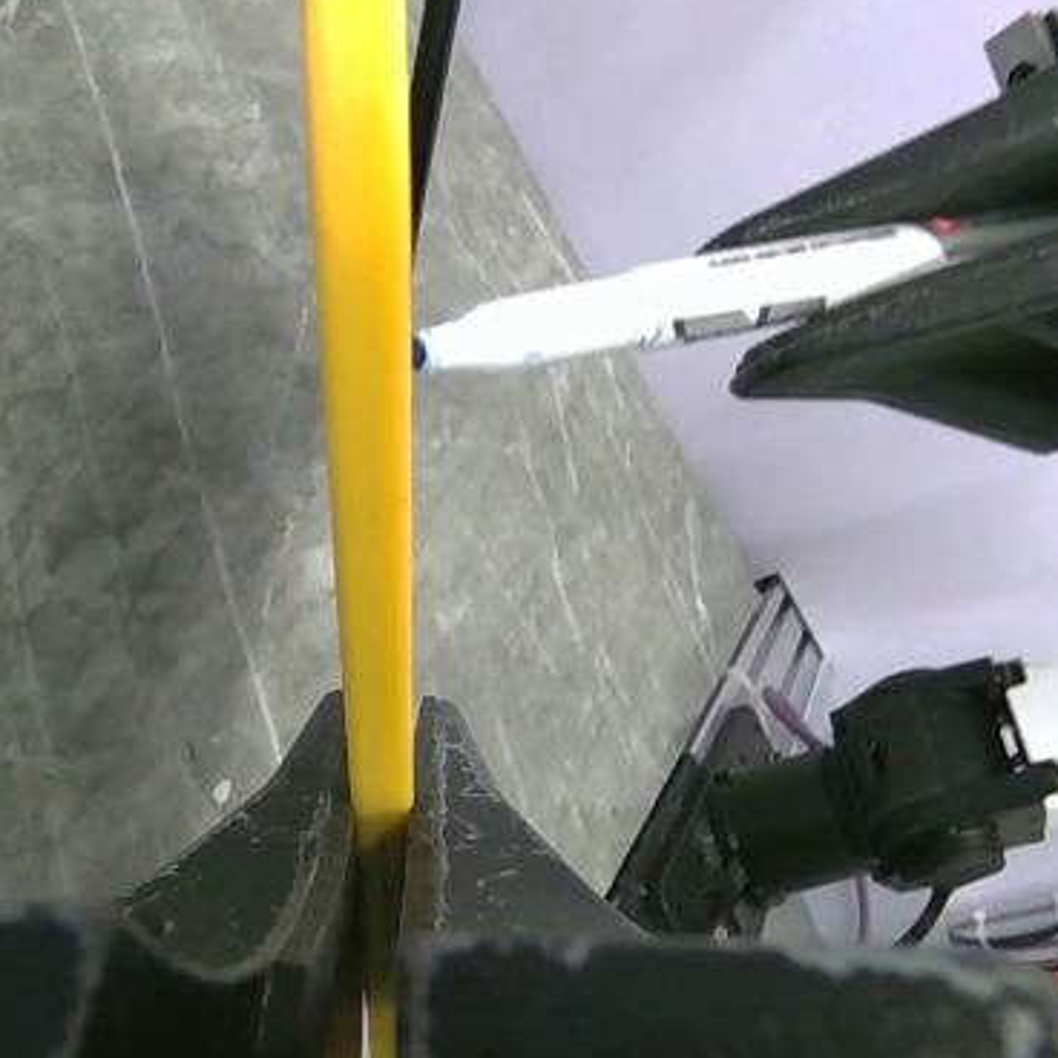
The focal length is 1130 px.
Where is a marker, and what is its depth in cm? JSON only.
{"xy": [783, 280], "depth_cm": 13.8}
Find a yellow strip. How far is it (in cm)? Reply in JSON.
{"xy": [349, 136], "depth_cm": 6.4}
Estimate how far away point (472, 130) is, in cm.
67.6
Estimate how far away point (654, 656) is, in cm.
58.6
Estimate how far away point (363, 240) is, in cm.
6.7
